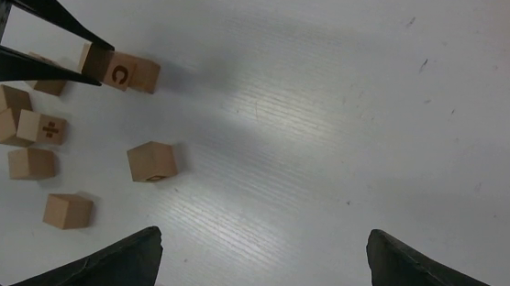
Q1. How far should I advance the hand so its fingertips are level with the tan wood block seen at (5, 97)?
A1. 23.9cm

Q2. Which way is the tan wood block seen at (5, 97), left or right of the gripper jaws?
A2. Left

